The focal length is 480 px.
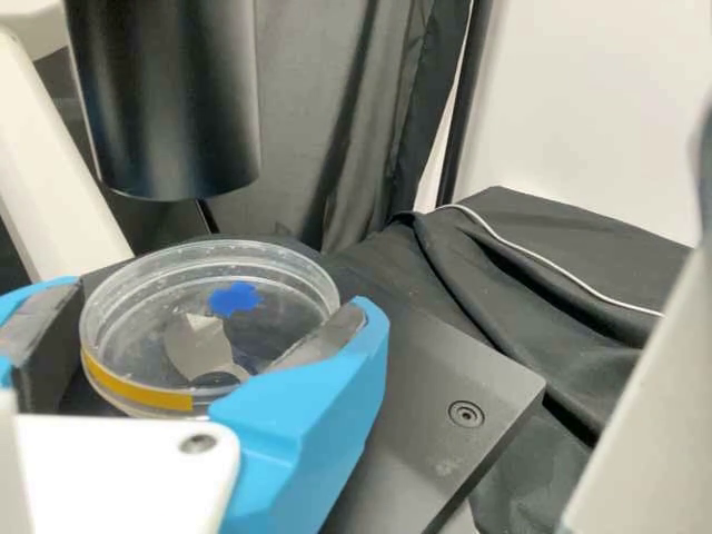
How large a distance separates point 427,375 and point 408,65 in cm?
89.3

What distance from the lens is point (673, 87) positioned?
73.2cm

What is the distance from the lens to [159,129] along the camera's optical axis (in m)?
0.12

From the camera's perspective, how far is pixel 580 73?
0.82 meters

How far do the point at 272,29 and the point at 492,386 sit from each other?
77.2 cm

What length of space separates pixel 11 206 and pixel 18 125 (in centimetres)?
4.0

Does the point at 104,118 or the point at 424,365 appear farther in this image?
the point at 424,365

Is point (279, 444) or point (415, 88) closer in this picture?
point (279, 444)

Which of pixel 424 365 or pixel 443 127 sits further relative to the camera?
pixel 443 127

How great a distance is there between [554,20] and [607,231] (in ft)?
1.23

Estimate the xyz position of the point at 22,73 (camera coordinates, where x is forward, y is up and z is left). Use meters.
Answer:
(0.249, 0.098, 0.172)

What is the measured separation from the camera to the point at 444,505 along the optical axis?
0.482ft

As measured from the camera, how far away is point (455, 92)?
98.4 cm

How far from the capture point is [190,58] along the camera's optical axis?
114mm

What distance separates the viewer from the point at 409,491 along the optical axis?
0.493ft

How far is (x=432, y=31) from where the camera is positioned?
3.061 feet

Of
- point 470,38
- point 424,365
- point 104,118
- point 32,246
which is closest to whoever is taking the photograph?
point 104,118

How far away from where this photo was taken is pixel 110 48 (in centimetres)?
10.9

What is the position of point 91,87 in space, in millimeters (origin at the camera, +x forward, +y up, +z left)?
(116, 43, 64)

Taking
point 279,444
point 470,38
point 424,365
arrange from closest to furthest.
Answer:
point 279,444
point 424,365
point 470,38

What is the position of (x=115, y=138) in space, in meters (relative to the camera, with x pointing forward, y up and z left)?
(0.121, 0.032, 0.061)

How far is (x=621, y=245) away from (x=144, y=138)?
707 mm

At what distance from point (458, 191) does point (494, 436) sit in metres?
0.95
